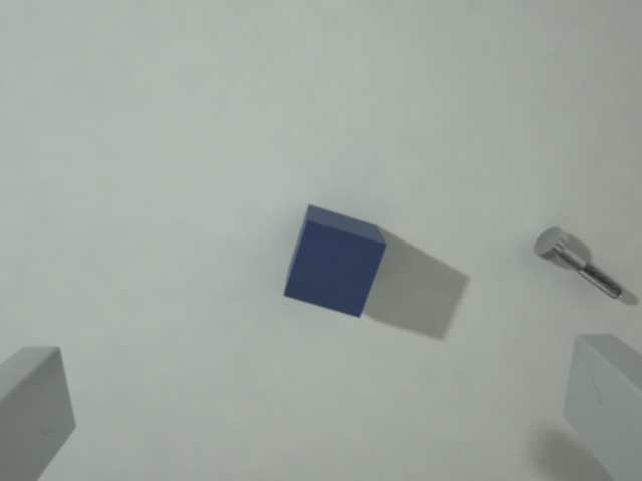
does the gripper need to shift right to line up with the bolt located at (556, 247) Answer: Yes.
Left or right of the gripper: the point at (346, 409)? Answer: Right.
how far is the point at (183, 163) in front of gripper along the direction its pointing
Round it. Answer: 11 cm.
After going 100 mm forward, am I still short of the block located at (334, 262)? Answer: No.
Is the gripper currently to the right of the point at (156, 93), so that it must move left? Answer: Yes.
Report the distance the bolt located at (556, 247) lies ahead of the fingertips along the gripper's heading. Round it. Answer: 10 cm.
